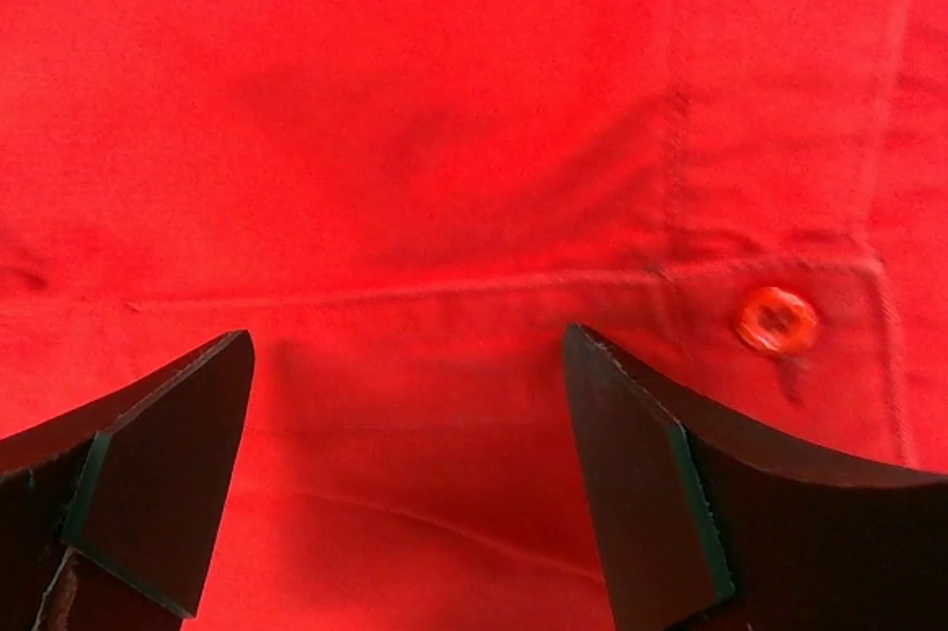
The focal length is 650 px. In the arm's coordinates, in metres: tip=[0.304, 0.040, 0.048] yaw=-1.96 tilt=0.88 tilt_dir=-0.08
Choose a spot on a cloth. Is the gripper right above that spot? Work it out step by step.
Cloth: pixel (398, 121)
Where the gripper would land: (421, 337)
Gap right in the picture ≈ -0.004 m
Gap up in the picture ≈ 0.052 m
Picture right, in the arm's axes = (cos(yaw), sin(yaw)) = (cos(-1.96), sin(-1.96)) = (-0.379, -0.925)
Picture up, in the arm's axes = (-sin(yaw), cos(yaw)) = (0.925, -0.379)
Move = gap right × picture right + gap up × picture up = -0.004 × (-0.379, -0.925) + 0.052 × (0.925, -0.379) = (0.050, -0.016) m
Target = tip + move = (0.304, 0.040) + (0.050, -0.016) = (0.354, 0.024) m
Length of the move = √(0.050² + (-0.016)²) = 0.052 m
Lined up (within 0.02 m)? 0.052 ≥ 0.02, so no
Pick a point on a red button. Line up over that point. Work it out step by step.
Red button: pixel (764, 320)
Where the gripper would land: (421, 337)
Gap right in the picture ≈ 0.076 m
Gap up in the picture ≈ 0.006 m
Picture right, in the arm's axes = (cos(yaw), sin(yaw)) = (cos(-1.96), sin(-1.96)) = (-0.379, -0.925)
Picture up, in the arm's axes = (-sin(yaw), cos(yaw)) = (0.925, -0.379)
Move = gap right × picture right + gap up × picture up = 0.076 × (-0.379, -0.925) + 0.006 × (0.925, -0.379) = (-0.023, -0.073) m
Target = tip + move = (0.304, 0.040) + (-0.023, -0.073) = (0.281, -0.033) m
Length of the move = √((-0.023)² + (-0.073)²) = 0.077 m
Already lined up (within 0.02 m)? 0.077 ≥ 0.02, so no
